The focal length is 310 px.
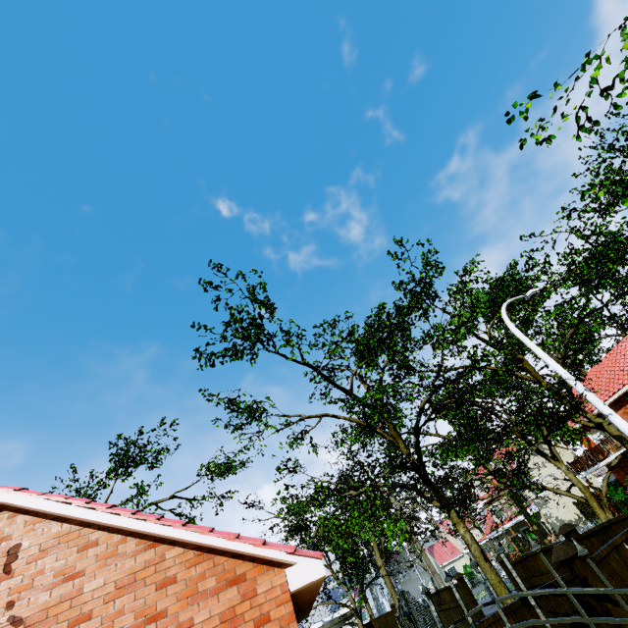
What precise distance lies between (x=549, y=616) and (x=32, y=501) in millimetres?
7942

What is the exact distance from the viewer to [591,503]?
28.4 ft

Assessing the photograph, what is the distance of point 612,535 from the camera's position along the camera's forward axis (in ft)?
18.1

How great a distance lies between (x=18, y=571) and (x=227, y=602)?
3.57 meters

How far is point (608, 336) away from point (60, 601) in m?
85.7

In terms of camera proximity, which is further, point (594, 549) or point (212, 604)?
point (594, 549)

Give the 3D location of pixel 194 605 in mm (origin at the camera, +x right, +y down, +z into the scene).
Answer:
(-1910, 4677, 5031)

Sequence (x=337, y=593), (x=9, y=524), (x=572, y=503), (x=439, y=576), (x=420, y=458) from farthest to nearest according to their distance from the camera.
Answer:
(x=439, y=576)
(x=572, y=503)
(x=337, y=593)
(x=420, y=458)
(x=9, y=524)

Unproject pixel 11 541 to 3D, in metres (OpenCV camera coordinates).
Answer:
(-5.34, 4.01, 5.54)

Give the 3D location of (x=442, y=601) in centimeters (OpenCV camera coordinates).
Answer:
(491, 1101, 1205)

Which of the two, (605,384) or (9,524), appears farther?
(605,384)

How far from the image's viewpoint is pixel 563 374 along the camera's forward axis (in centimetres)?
905

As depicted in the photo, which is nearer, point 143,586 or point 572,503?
point 143,586

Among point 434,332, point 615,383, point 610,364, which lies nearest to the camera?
point 434,332

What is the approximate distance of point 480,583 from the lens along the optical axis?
3762cm

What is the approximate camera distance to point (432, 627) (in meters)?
13.2

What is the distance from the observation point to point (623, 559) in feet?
11.7

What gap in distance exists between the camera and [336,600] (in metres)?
19.3

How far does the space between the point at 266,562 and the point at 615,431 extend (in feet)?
64.1

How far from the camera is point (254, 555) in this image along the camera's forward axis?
5.45 m

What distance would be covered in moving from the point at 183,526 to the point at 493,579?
13.5 metres

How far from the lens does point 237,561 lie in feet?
17.9

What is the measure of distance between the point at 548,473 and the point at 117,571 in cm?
4070
